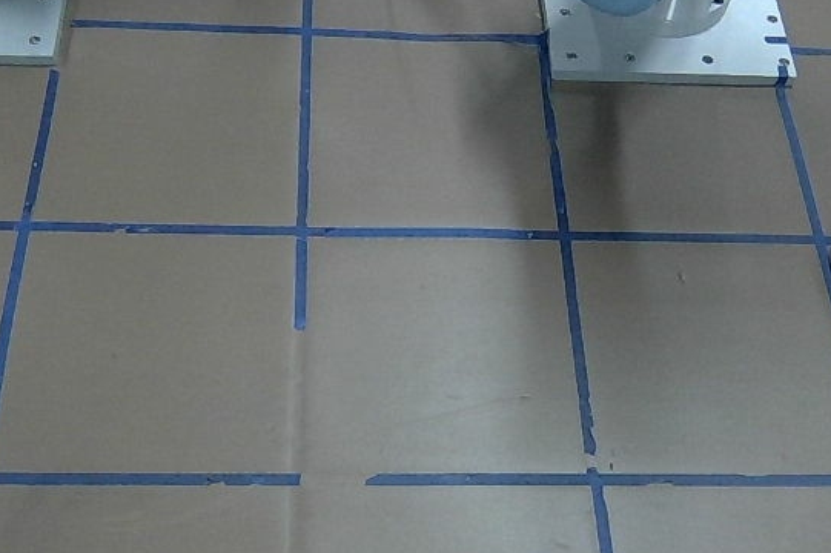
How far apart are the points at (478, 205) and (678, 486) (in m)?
0.311
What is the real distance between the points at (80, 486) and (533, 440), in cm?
36.4
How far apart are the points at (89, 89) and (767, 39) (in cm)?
68.3
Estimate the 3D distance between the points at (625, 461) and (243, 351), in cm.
33.0
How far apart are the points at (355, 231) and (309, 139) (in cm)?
11.3
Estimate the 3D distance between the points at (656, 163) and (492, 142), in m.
0.160
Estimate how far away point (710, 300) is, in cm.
95.2
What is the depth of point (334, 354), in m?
0.909
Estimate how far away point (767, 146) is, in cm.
104.0
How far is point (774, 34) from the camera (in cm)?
110.0
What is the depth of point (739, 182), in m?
1.026
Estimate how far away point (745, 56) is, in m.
1.089
